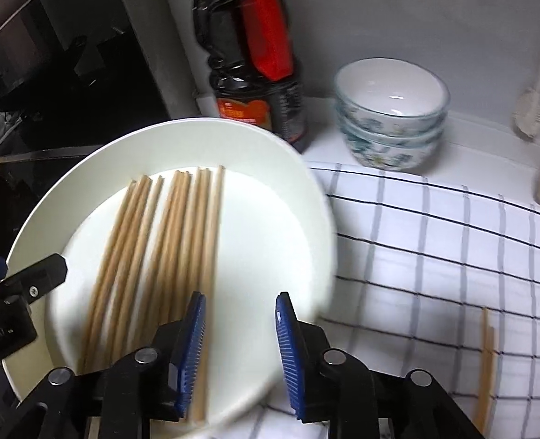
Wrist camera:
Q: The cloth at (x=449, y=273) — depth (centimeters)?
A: around 22.4 centimeters
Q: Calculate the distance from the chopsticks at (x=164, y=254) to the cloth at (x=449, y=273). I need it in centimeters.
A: around 25.9 centimeters
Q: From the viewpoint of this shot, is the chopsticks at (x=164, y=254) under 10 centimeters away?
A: no
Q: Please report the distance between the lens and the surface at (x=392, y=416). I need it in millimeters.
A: around 62 millimeters
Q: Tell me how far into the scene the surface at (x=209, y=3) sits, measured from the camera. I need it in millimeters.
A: around 205 millimeters
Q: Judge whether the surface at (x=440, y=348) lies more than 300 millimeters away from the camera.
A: no
